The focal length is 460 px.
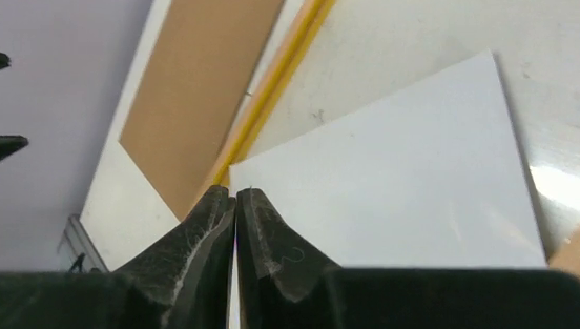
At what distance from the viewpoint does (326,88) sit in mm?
452

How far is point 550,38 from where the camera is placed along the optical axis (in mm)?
312

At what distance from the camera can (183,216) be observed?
1.933 feet

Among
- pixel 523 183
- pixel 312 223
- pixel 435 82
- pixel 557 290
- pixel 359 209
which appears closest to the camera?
pixel 557 290

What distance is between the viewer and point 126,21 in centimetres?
83.6

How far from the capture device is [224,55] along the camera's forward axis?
0.595 meters

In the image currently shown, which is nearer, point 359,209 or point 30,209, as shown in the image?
point 359,209

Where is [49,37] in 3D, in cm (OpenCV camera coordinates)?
(-43.0, -22.7, 76.3)

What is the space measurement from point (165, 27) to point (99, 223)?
36.5 cm

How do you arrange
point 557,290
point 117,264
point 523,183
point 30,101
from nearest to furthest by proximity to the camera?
point 557,290
point 523,183
point 117,264
point 30,101

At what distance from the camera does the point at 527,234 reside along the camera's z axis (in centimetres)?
30.1

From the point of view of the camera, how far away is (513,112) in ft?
1.054

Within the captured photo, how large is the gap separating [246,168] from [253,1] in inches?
8.62

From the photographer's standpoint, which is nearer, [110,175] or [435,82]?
[435,82]

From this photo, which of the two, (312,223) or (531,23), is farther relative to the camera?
(312,223)

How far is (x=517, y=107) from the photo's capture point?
0.320 metres

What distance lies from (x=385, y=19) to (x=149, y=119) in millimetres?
441

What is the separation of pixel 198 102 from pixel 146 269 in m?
0.561

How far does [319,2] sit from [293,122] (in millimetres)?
127

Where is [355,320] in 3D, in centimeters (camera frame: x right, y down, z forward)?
(0.4, 1.1, 3.3)

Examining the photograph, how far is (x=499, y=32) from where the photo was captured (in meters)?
0.337

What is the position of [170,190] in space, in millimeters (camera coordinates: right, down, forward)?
(-167, 36, 626)

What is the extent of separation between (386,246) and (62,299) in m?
0.356
